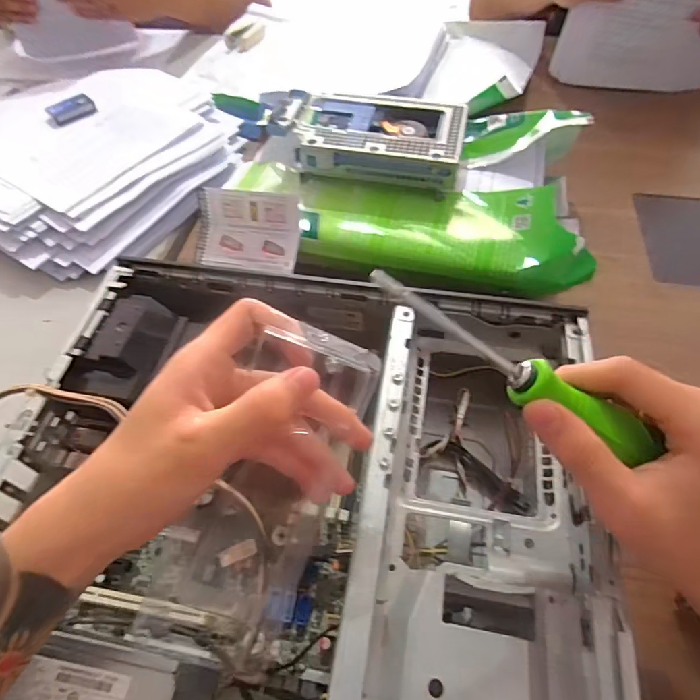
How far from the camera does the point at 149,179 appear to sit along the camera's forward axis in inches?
21.70

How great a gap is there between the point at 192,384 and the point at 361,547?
0.423 feet

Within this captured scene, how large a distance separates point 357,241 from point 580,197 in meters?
0.537

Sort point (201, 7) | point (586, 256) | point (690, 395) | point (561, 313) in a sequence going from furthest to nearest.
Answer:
point (201, 7)
point (586, 256)
point (561, 313)
point (690, 395)

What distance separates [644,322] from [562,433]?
37.6 centimetres

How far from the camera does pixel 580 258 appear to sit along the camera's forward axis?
1.395 feet

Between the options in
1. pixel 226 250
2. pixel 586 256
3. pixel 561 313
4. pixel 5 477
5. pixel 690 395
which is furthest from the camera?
pixel 226 250

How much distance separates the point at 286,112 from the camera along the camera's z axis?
50.6 cm

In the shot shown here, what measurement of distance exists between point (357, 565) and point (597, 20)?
2.705ft

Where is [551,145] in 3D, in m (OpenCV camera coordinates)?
(0.241, -0.244, 0.577)

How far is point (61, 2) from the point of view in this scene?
0.782 m

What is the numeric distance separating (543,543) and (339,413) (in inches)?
5.95

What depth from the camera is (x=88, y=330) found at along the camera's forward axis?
13.90 inches

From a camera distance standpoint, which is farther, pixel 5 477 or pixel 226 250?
pixel 226 250

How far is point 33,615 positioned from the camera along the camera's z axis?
19.8 cm

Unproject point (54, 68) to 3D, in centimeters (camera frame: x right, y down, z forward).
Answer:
(-51.6, -49.1, 84.4)

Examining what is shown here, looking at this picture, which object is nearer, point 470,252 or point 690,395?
point 690,395

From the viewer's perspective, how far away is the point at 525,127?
0.524m

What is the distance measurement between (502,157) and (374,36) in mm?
527

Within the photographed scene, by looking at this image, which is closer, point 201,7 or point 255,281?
point 255,281

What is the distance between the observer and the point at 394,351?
34.1 centimetres

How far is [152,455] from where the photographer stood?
195mm

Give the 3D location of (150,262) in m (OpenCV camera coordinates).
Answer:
(-0.163, -0.072, 0.397)
